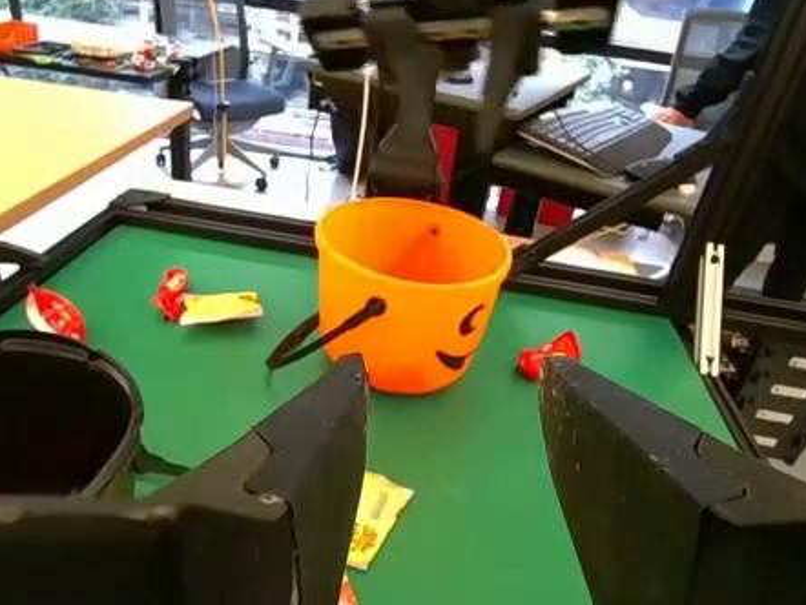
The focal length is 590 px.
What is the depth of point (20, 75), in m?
1.875
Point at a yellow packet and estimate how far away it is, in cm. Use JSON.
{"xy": [214, 307], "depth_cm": 59.8}
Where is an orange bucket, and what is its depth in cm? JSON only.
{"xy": [416, 261], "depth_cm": 62.4}
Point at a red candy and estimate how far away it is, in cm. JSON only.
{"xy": [172, 287], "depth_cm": 61.8}
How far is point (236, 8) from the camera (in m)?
3.025
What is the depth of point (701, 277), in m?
0.677
